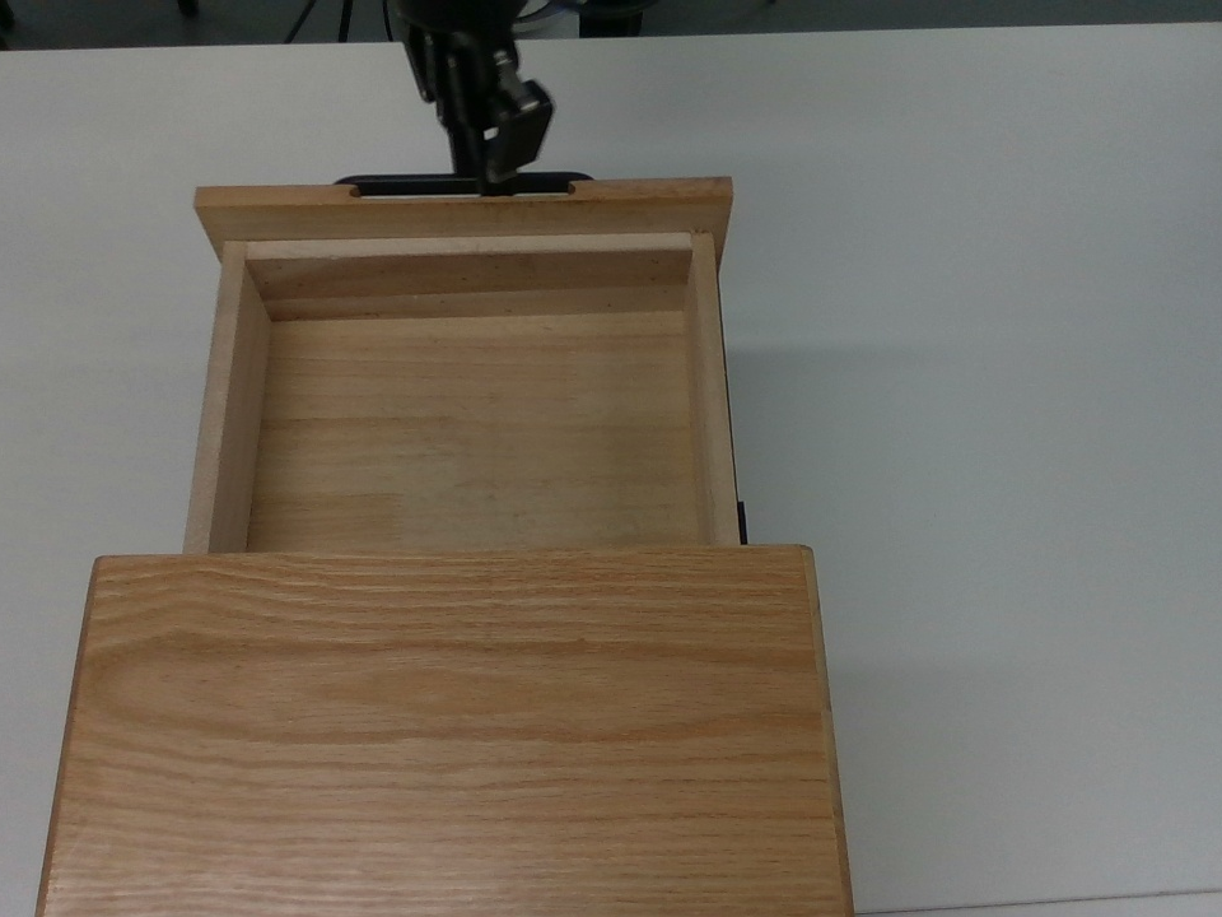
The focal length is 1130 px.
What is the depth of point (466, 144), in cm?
68.8
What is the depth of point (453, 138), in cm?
68.0
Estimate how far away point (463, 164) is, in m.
0.698
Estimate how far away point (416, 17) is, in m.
0.575
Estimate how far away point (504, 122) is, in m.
0.597
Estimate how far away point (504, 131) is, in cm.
60.3
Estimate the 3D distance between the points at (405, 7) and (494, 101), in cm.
7.9
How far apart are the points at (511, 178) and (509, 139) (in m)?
0.062
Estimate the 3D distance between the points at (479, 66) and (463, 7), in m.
0.037
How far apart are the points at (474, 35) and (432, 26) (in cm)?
2.3
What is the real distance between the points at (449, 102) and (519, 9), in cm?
9.3
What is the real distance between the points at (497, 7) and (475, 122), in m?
0.074
